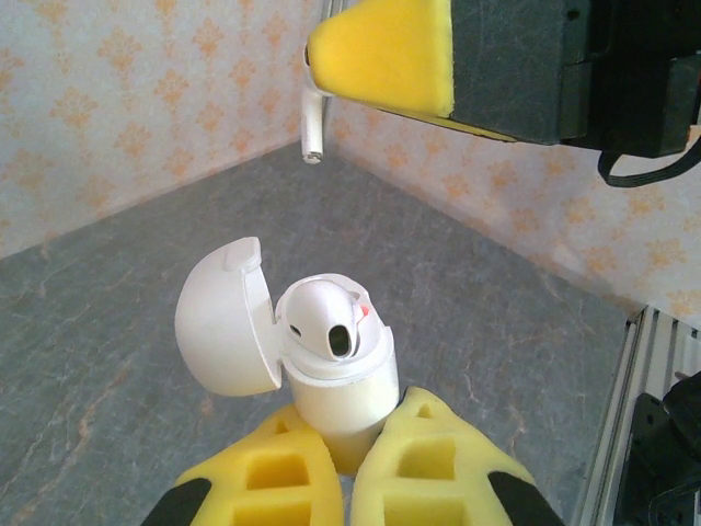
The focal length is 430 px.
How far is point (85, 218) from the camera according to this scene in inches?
24.58

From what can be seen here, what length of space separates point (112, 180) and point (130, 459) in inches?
16.22

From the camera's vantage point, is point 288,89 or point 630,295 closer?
point 630,295

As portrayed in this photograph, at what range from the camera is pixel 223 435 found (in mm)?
433

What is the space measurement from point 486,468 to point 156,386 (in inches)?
18.36

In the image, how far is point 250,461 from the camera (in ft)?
0.221

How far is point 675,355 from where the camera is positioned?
647mm

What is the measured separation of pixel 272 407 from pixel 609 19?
44.2 cm

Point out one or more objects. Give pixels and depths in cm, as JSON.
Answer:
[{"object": "open-lidded case", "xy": [340, 367], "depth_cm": 7.2}, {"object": "white earbud", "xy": [313, 123], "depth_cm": 12.5}]

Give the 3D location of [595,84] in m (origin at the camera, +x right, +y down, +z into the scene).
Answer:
(0.070, -0.050, 0.119)

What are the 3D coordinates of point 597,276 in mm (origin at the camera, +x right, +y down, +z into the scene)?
(448, 23, 759)

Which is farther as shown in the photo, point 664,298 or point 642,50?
point 664,298

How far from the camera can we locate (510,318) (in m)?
0.642

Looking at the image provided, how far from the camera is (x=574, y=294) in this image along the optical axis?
71.5 centimetres

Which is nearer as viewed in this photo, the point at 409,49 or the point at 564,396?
the point at 409,49

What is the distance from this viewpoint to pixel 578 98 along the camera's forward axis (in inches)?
4.61

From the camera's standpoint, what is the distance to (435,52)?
102 mm

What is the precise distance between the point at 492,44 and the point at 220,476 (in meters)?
0.108
